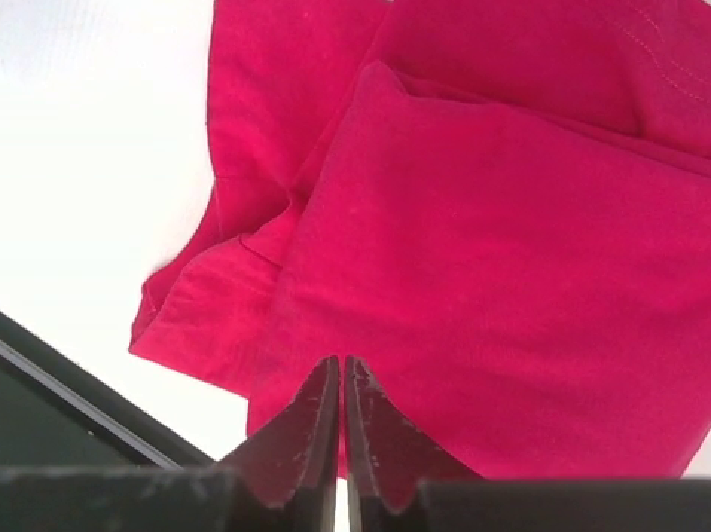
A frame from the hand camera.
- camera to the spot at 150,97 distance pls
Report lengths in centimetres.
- It's about 28.1 centimetres away.
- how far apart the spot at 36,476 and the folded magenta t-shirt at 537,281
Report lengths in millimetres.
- Roughly 219 millimetres in a straight line.
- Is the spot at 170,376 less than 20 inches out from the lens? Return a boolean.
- True
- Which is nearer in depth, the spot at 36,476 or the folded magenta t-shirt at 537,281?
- The nearer one is the spot at 36,476.
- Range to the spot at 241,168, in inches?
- I'd say 10.2 inches.
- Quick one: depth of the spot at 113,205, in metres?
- Roughly 0.302 metres from the viewpoint.
